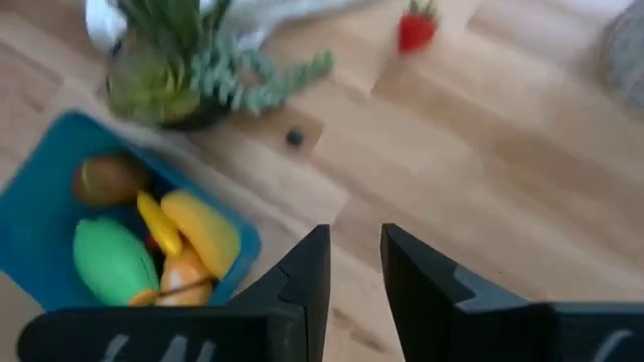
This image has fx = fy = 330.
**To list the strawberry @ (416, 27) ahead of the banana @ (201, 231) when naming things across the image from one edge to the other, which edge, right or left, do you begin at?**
right

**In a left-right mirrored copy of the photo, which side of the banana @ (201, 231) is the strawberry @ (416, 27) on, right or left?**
left

